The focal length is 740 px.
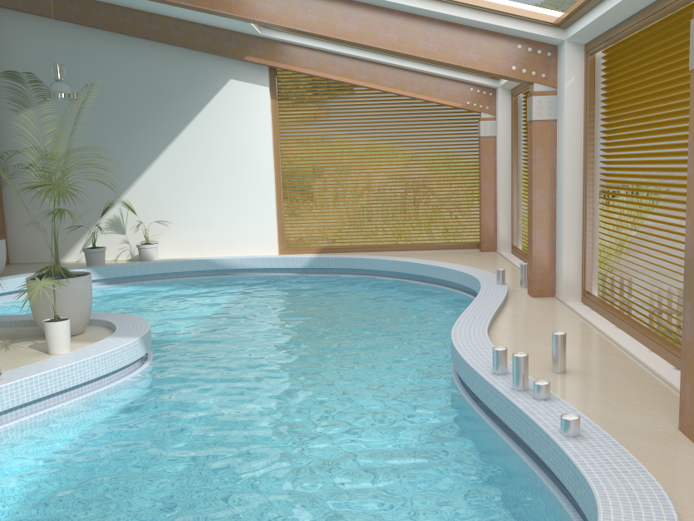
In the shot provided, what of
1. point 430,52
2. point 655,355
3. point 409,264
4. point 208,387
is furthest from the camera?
point 409,264

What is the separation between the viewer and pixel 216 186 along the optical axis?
576 inches

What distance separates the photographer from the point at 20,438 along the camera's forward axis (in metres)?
5.67

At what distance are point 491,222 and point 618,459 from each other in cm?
1040

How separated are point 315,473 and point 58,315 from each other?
3.70m

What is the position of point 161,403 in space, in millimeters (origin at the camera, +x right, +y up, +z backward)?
(-1601, -1233, -6387)

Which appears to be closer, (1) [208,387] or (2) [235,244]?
(1) [208,387]

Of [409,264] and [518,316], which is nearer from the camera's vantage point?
[518,316]

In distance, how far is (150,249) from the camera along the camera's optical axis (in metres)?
14.2

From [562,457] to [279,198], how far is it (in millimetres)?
11161

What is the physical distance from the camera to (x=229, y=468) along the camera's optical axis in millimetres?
4916

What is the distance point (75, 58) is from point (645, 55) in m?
11.0

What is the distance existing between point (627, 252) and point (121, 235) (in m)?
11.5

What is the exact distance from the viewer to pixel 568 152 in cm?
863

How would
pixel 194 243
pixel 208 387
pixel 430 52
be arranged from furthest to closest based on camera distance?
pixel 194 243 → pixel 430 52 → pixel 208 387

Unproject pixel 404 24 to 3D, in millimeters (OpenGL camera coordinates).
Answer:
(690, 2823, -8913)

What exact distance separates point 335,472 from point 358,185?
1898cm

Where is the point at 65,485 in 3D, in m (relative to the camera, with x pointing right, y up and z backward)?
(-1.81, -1.45, -4.75)

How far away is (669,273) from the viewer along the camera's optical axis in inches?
664

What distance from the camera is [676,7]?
232 inches

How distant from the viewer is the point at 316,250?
14838 mm

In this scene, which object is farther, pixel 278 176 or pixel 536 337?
pixel 278 176

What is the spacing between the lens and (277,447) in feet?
17.2
